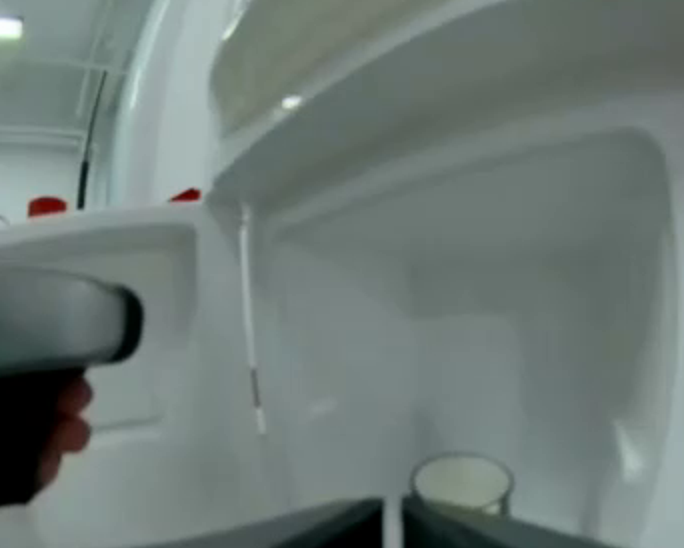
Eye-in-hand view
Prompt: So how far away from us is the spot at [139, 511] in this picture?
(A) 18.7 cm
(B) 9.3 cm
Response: A

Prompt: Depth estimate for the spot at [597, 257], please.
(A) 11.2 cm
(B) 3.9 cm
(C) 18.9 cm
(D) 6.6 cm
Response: C

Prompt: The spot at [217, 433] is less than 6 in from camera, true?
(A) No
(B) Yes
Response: A

